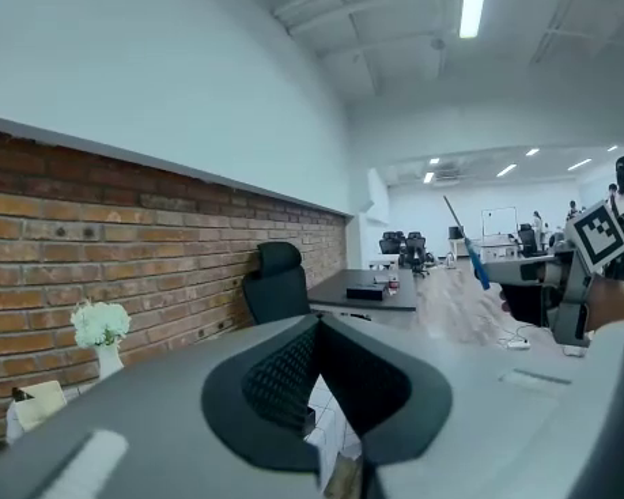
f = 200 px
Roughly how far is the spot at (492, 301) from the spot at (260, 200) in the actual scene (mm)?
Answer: Around 3793 mm.
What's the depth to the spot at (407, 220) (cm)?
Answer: 609.2 cm from the camera.
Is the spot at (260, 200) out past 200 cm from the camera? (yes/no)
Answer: No.
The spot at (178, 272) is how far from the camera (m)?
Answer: Maybe 0.715 m.
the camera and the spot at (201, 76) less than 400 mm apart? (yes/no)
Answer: No.
